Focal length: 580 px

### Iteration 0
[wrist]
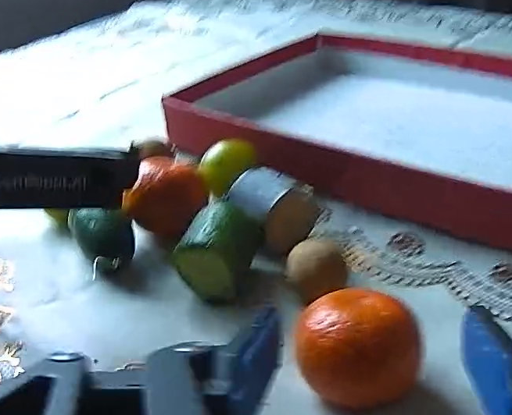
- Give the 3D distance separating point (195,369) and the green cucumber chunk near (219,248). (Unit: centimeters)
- It comes to 14.5 centimeters.

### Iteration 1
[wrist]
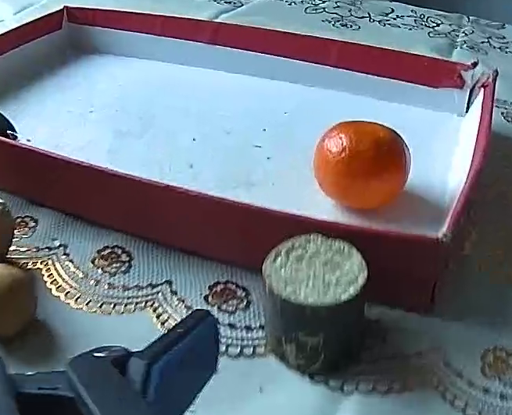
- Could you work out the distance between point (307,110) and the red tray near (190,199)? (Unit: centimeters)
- Close to 15.2 centimeters.
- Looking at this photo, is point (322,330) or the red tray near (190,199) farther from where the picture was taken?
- the red tray near (190,199)
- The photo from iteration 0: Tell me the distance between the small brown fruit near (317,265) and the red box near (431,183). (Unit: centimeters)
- Around 7.0 centimeters, point to point.

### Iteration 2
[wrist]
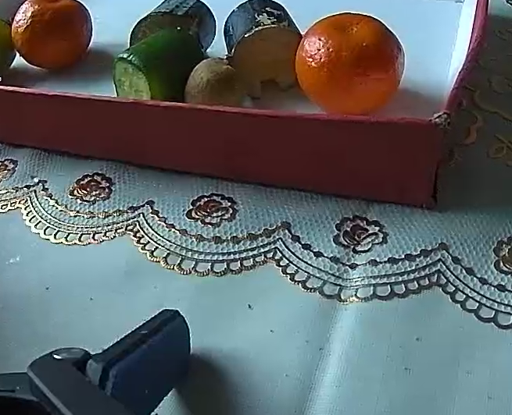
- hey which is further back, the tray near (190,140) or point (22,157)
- Farther: point (22,157)
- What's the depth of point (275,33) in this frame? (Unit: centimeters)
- It's 23.9 centimeters away.
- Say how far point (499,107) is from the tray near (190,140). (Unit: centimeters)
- My estimate is 13.4 centimeters.

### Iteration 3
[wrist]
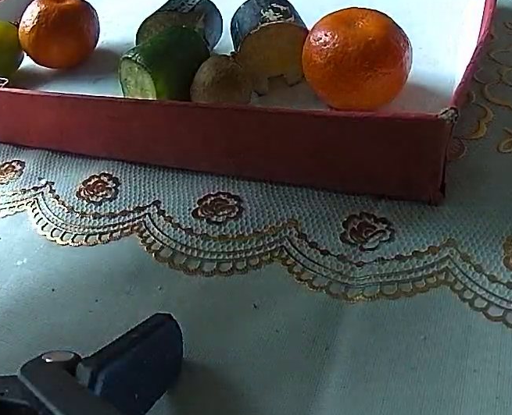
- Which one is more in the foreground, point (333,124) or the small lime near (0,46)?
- Point (333,124) is closer to the camera.
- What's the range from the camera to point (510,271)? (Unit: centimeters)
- Close to 16.4 centimeters.
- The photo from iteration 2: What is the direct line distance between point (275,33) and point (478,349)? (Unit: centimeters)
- I'd say 15.4 centimeters.
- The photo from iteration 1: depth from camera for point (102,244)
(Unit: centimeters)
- It's roughly 24.6 centimeters from the lens.
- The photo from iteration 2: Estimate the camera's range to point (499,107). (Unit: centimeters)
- I'd estimate 23.7 centimeters.
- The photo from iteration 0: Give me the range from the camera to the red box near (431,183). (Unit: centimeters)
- Somewhere near 26.0 centimeters.
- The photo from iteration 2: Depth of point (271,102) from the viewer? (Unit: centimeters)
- 25.0 centimeters, roughly.
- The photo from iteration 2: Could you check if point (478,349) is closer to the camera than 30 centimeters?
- yes
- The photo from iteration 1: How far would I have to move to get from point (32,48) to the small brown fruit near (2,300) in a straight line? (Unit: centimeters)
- Somewhere around 27.0 centimeters.
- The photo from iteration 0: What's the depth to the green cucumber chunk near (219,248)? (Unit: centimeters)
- The green cucumber chunk near (219,248) sits about 24.0 centimeters away.
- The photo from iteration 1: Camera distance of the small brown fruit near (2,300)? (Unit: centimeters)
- 18.9 centimeters or so.
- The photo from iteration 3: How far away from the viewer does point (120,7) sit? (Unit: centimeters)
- Around 35.6 centimeters.
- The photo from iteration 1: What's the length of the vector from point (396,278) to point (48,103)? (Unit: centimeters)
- The distance is about 25.2 centimeters.
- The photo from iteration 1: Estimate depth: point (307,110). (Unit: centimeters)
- 34.8 centimeters, roughly.
